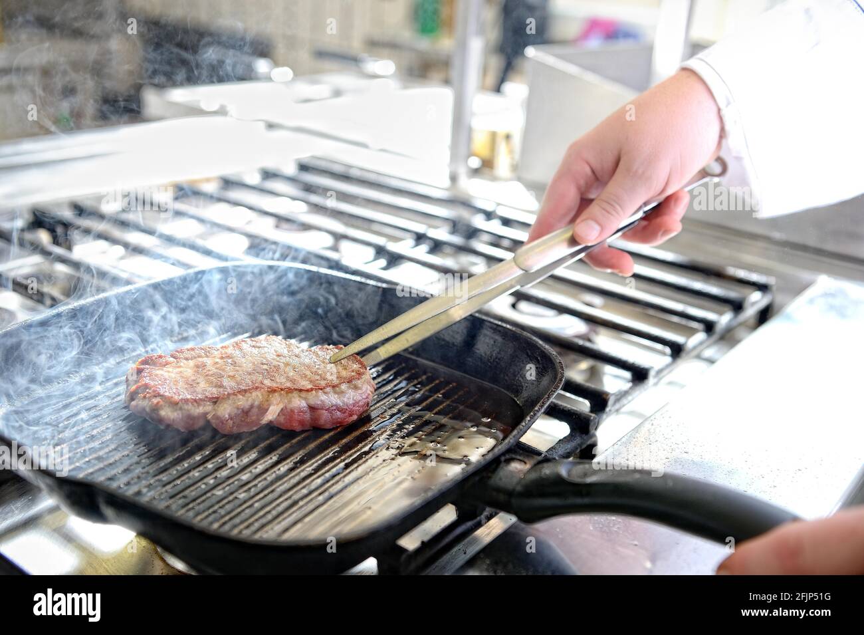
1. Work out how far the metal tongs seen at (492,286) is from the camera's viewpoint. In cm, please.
69.5
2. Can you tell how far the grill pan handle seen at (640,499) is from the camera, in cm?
55.7
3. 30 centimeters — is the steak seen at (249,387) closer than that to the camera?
Nope
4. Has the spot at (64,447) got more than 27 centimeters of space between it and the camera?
Yep
